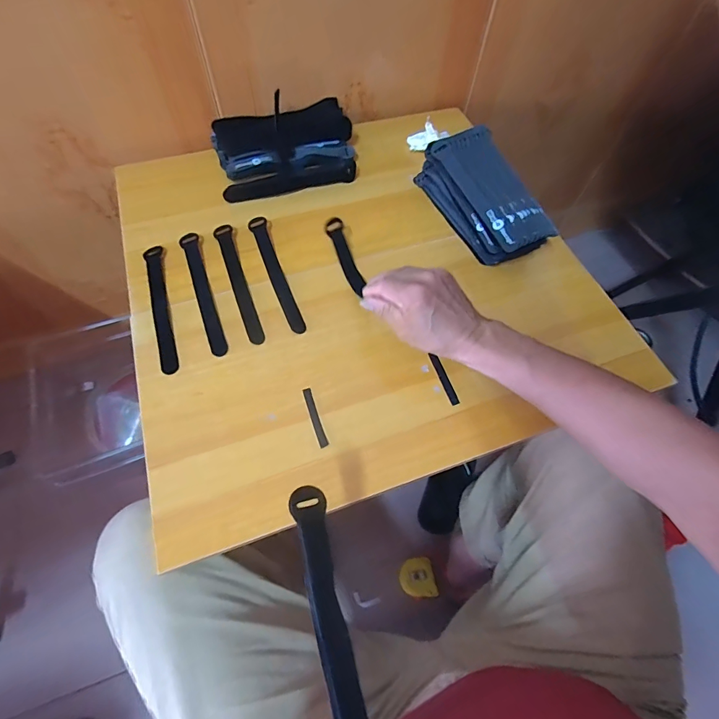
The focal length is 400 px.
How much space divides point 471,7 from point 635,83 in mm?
560

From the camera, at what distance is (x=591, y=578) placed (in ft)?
1.394

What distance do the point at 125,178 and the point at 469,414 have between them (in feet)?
1.963

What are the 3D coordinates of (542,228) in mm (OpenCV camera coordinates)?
(230, -165, 501)

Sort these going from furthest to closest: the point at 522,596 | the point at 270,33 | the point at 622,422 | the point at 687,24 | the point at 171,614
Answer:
1. the point at 687,24
2. the point at 270,33
3. the point at 522,596
4. the point at 171,614
5. the point at 622,422

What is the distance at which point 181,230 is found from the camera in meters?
0.555

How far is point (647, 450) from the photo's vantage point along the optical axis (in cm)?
31.6

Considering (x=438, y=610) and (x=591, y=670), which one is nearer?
(x=591, y=670)

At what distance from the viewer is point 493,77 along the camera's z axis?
725 millimetres

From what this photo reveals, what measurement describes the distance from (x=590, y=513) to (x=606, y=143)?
38.69 inches

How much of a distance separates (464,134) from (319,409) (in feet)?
1.391

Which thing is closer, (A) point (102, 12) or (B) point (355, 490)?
(B) point (355, 490)

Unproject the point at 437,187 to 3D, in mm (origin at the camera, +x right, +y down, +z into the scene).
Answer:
(115, -255, 591)

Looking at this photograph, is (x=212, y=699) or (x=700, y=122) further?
(x=700, y=122)

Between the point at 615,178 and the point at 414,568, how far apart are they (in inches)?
44.90

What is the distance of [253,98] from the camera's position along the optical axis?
61.9 centimetres

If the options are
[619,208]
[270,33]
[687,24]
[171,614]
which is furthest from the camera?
[619,208]

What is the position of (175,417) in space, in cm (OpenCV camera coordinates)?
(-19.6, 6.2, 42.6)

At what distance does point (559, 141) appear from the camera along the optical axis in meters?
1.046

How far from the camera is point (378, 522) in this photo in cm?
83.1

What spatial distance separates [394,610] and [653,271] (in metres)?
1.172

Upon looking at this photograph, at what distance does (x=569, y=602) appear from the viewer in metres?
0.423

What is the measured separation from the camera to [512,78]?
0.737 metres
